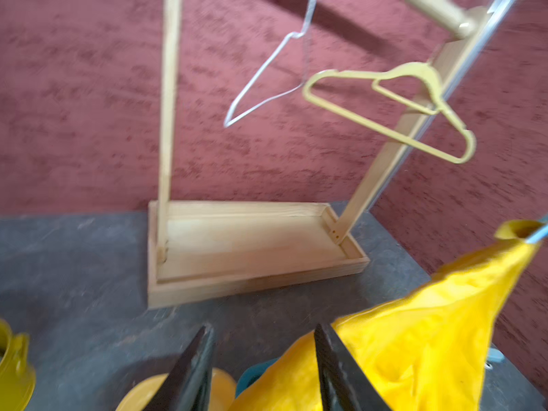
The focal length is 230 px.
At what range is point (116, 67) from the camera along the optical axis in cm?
40.2

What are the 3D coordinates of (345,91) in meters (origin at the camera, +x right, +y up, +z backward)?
(0.193, 0.289, -0.632)

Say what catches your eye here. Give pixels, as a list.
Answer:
- bare yellow hanger (422,74)

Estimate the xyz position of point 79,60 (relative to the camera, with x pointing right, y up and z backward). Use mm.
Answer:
(-329, 230, -375)

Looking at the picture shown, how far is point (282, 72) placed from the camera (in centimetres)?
52.7

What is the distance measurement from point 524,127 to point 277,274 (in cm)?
74.6

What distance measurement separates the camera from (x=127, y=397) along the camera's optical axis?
0.29 meters

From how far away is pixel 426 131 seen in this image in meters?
0.84

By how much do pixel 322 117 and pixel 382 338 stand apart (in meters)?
0.59

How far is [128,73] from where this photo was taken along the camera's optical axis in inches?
16.29

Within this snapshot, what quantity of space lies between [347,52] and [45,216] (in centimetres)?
78.1

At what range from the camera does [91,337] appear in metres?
0.37

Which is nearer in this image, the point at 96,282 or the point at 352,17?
the point at 96,282

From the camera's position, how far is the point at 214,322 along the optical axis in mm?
452

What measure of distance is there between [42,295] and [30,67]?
1.175 ft

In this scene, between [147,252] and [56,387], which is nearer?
[56,387]

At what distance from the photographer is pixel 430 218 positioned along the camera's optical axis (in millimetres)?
839

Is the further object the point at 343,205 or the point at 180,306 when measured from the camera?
the point at 343,205
